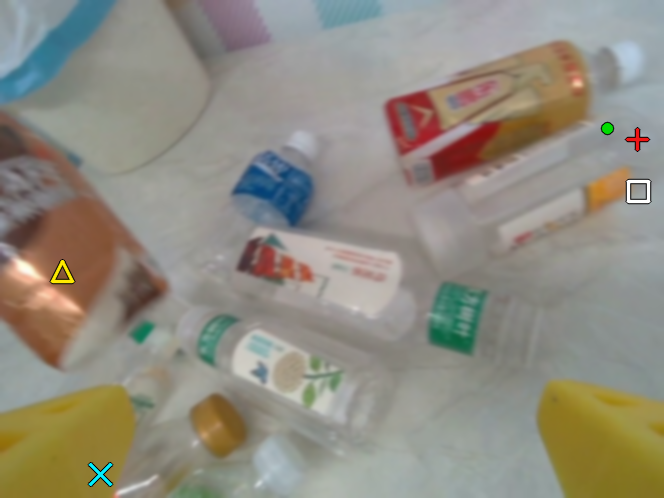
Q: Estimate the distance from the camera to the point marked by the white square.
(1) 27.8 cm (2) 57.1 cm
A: 1
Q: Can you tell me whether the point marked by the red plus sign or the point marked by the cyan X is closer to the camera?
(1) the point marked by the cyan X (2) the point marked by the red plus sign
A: 1
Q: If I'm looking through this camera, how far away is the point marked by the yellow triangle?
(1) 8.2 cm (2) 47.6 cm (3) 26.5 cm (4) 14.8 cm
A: 4
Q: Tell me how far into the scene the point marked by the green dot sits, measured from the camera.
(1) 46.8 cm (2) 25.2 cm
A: 2
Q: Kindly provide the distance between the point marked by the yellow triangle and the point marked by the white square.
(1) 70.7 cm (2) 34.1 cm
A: 2
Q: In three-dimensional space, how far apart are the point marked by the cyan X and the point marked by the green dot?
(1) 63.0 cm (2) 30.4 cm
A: 2
